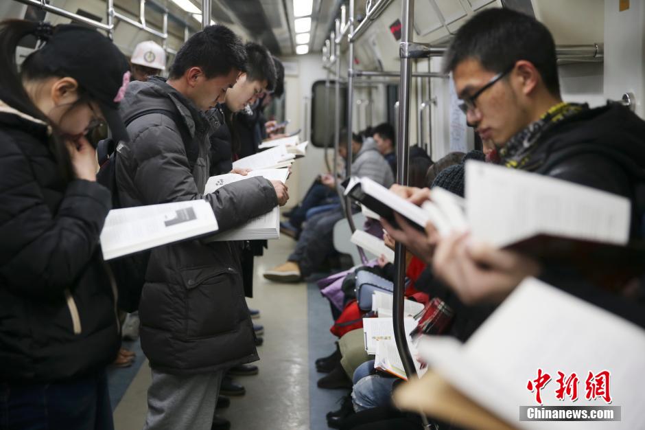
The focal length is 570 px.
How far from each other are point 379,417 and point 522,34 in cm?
169

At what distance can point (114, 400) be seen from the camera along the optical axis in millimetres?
3283

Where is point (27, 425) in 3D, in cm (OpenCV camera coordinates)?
(-73, 52, 142)

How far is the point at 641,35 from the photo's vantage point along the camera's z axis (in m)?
1.93

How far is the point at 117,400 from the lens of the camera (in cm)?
330

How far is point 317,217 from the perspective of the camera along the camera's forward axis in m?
6.79

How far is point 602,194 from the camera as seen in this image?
2.86 ft

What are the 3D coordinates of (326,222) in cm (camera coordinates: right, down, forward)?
(5, 8, 643)

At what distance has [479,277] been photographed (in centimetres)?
90

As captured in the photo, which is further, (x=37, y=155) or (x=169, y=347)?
(x=169, y=347)

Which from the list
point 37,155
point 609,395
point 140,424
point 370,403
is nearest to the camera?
point 609,395

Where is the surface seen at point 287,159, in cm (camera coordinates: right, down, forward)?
(-17, -26, 272)

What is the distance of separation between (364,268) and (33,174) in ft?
8.16

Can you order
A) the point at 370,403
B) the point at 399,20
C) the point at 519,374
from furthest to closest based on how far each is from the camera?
1. the point at 399,20
2. the point at 370,403
3. the point at 519,374

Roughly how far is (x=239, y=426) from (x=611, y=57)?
253 cm

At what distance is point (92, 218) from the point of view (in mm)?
1424

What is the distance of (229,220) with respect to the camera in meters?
2.02

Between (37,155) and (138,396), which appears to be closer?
(37,155)

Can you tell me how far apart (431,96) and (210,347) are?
3.65 m

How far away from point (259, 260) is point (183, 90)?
5.06 meters

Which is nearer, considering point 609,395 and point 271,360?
point 609,395

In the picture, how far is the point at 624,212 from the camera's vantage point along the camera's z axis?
886 mm

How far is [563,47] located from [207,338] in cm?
187
